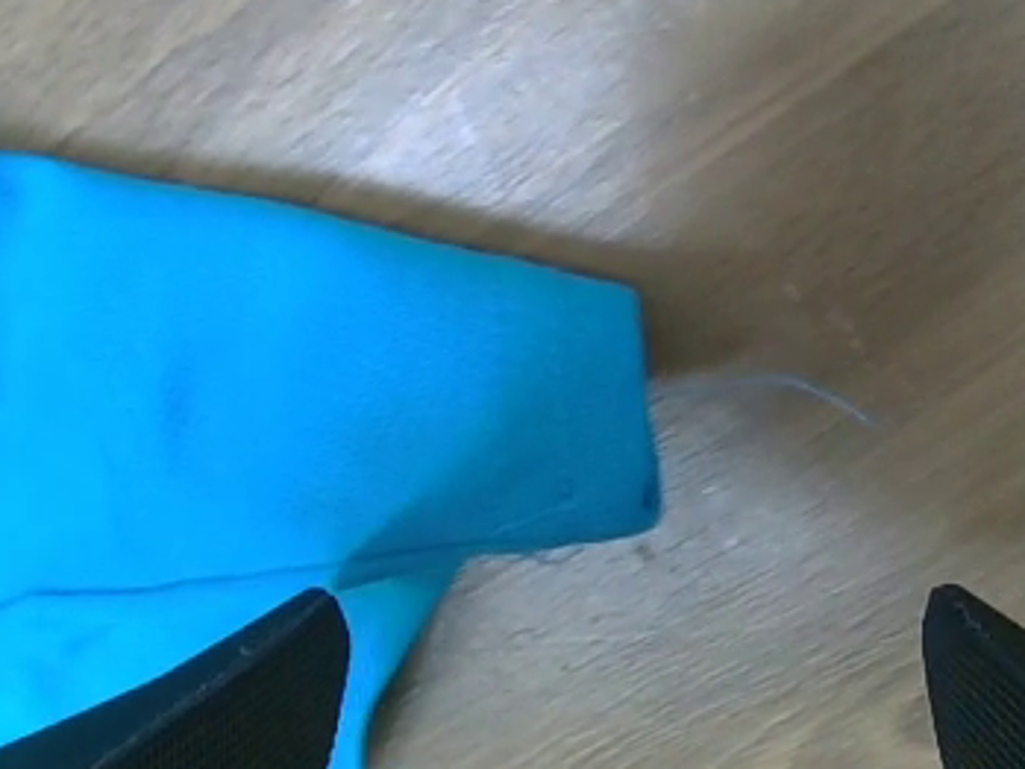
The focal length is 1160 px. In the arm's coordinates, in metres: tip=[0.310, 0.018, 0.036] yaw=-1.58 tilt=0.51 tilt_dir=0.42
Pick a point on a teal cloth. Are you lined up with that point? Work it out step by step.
Teal cloth: at (69, 418)
Spot straight below the gripper: (669, 531)
Error right in the image ≈ -0.096 m
Error up in the image ≈ 0.012 m
Image right, in the arm's axes = (cos(yaw), sin(yaw)) = (cos(-1.58), sin(-1.58)) = (-0.009, -1.000)
Image up, in the arm's axes = (-sin(yaw), cos(yaw)) = (1.000, -0.009)
Move = error right * image right + error up * image up = -0.096 * (-0.009, -1.000) + 0.012 * (1.000, -0.009) = (0.013, 0.096) m
New position = tip + move = (0.310, 0.018) + (0.013, 0.096) = (0.323, 0.114) m
Distance to move = sqrt(0.013^2 + 0.096^2) = 0.097 m
Lined up (within 0.02 m)? 0.097 >= 0.02, so no
